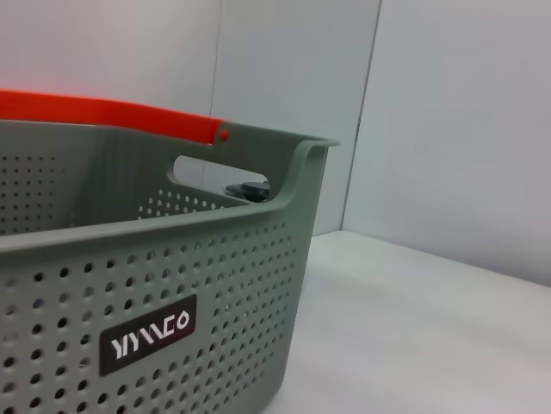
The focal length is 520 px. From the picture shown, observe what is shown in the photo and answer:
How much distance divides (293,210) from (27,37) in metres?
0.277

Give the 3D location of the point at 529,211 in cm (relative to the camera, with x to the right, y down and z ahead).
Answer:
(39.3, 0.2, 80.0)

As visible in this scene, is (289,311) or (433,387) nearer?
(289,311)

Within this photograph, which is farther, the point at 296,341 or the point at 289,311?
the point at 296,341

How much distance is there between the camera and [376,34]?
0.876 meters

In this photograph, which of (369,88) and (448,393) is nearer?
(448,393)

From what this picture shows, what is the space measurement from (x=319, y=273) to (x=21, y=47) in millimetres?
437

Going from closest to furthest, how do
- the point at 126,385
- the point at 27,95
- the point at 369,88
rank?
the point at 126,385
the point at 27,95
the point at 369,88

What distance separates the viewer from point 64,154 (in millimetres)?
467

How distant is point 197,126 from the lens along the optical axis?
1.513ft

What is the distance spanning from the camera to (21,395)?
19.8 centimetres

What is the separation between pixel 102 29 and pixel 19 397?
1.238 feet

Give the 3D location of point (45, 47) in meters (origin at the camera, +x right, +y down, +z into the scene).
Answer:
(-0.190, -0.138, 0.448)

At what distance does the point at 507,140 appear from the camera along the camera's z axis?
801 mm

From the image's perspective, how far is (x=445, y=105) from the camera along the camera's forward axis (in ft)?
2.750

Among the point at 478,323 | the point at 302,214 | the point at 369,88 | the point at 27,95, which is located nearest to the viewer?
the point at 302,214

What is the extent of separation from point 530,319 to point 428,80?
40.2 centimetres

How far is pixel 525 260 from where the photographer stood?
81.4 cm

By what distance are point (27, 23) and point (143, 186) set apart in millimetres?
164

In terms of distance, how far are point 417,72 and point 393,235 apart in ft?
0.894

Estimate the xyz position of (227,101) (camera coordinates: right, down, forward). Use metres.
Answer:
(-0.051, -0.133, 0.637)

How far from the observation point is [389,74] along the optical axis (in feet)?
2.872

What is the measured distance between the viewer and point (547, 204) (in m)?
0.788
